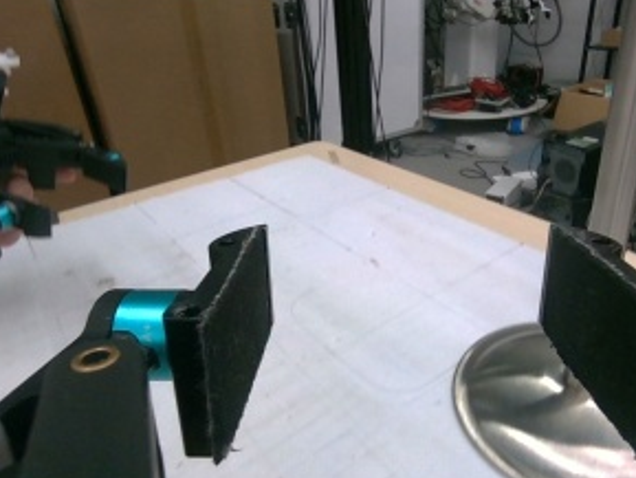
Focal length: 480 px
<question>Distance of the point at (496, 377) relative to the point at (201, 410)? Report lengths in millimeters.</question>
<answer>Estimated: 271mm.</answer>
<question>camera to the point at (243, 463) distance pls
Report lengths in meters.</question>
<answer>Its depth is about 0.275m.</answer>
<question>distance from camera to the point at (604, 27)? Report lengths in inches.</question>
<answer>Around 116.7in.</answer>
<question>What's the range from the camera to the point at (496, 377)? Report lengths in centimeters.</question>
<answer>Roughly 30.1cm.</answer>
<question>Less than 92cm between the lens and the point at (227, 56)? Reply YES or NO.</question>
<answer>NO.</answer>
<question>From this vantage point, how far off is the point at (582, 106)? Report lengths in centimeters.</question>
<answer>Looks like 233.3cm.</answer>
